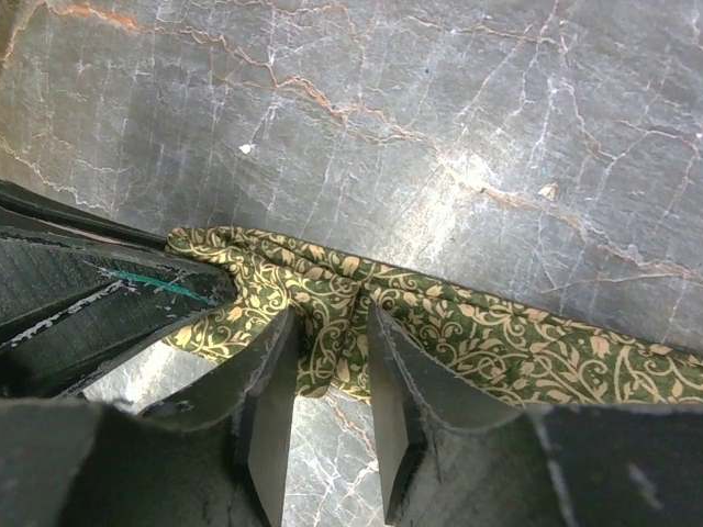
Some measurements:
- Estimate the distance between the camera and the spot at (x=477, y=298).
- Somewhere near 13.6 cm.
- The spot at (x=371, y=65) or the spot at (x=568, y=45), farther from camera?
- Probably the spot at (x=371, y=65).
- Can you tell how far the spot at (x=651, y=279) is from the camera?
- Depth: 12.1 cm.
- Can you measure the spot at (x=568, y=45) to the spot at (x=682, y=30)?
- 2.4 cm
